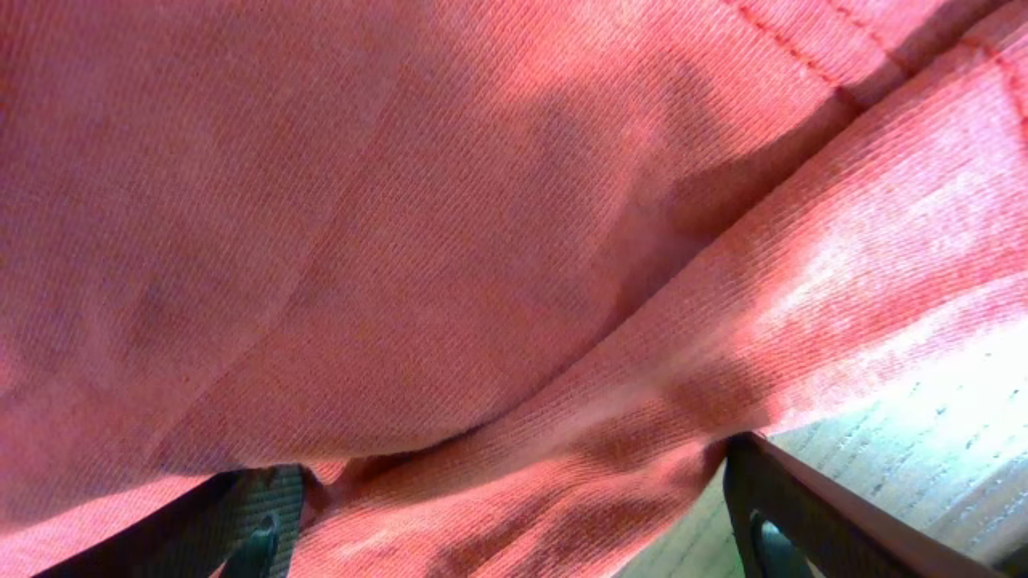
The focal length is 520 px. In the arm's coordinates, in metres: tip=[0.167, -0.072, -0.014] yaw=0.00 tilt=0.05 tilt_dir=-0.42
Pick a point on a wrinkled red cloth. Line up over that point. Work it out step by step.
Wrinkled red cloth: pixel (466, 248)
Where the gripper would land: (508, 477)
Offset right in the image ≈ -0.006 m
Offset up in the image ≈ 0.044 m
Image right, in the arm's axes = (cos(yaw), sin(yaw)) = (cos(0.00), sin(0.00)) = (1.000, 0.000)
Image up, in the arm's axes = (-sin(yaw), cos(yaw)) = (0.000, 1.000)
Move = offset right × image right + offset up × image up = -0.006 × (1.000, 0.000) + 0.044 × (0.000, 1.000) = (-0.006, 0.044) m
Goal = tip + move = (0.167, -0.072) + (-0.006, 0.044) = (0.161, -0.028) m
Distance to move = √((-0.006)² + 0.044²) = 0.044 m
Lined up before the move (within 0.02 m)? 0.044 ≥ 0.02, so no
